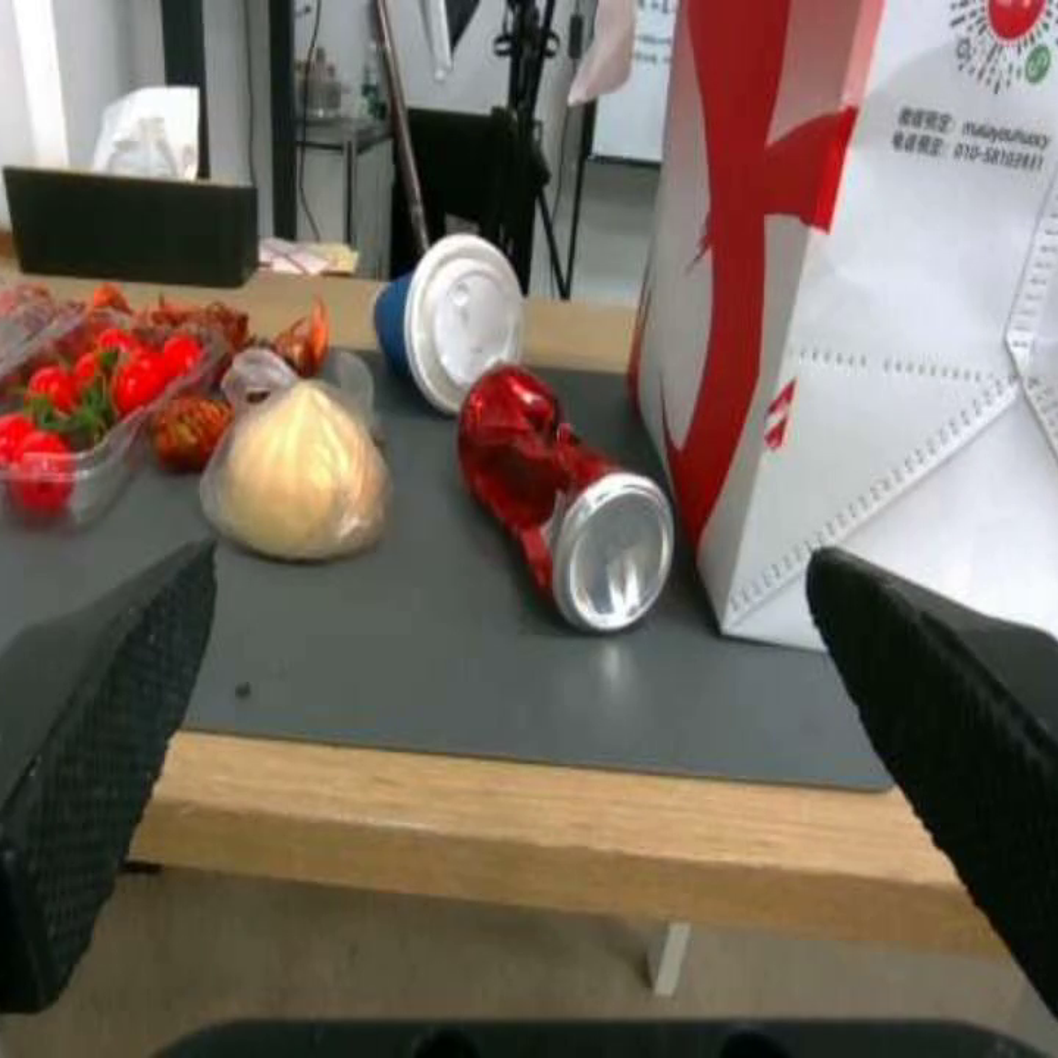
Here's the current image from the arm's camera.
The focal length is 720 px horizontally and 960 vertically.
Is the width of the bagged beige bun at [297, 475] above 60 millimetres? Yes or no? yes
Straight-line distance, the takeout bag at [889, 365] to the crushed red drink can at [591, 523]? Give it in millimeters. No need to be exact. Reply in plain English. The vector from the takeout bag at [889, 365] to the crushed red drink can at [591, 523] has a length of 119 millimetres.
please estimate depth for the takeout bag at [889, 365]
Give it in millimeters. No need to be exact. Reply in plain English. Relative to the camera, the takeout bag at [889, 365] sits at a depth of 267 millimetres.
